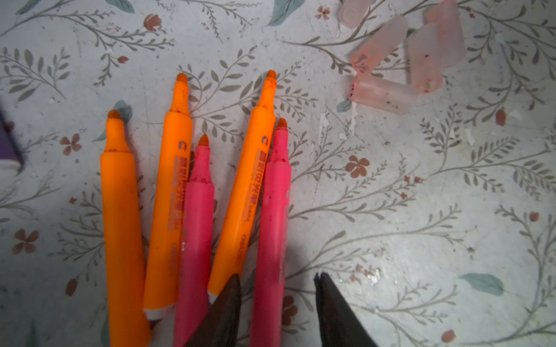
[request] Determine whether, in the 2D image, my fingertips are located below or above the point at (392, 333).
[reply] Above
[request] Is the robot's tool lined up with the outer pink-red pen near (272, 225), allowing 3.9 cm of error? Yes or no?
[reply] Yes
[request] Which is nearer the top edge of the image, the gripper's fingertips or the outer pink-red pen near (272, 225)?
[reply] The outer pink-red pen near (272, 225)
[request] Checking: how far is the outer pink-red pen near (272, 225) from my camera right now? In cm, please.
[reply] About 9.5 cm
